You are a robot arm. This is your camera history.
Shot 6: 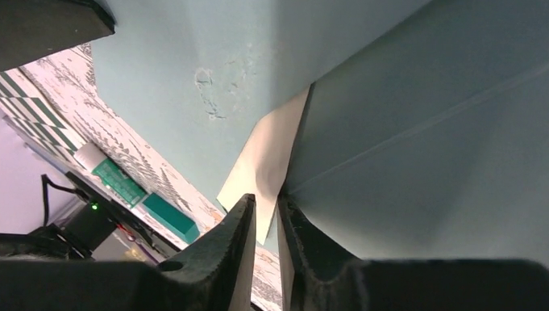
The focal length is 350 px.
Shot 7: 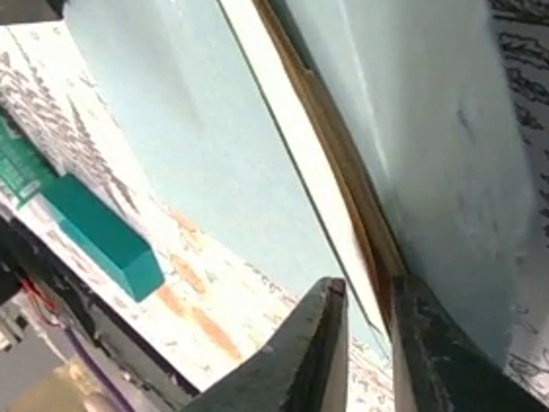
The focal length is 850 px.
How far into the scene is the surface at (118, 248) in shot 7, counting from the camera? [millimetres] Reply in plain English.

305 mm, roughly.

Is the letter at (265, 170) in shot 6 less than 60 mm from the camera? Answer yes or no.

no

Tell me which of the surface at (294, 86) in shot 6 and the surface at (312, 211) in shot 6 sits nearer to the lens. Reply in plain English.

The surface at (294, 86) in shot 6 is nearer the lens.

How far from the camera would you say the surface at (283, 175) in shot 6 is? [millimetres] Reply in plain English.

Depth: 132 mm.

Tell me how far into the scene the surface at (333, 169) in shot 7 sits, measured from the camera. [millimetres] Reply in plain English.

That's 138 mm.

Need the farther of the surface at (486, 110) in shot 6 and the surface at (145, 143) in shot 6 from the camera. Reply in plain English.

The more distant is the surface at (145, 143) in shot 6.

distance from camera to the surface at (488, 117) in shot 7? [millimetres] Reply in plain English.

About 104 mm.

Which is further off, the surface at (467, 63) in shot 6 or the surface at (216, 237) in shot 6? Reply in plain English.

The farther one is the surface at (216, 237) in shot 6.

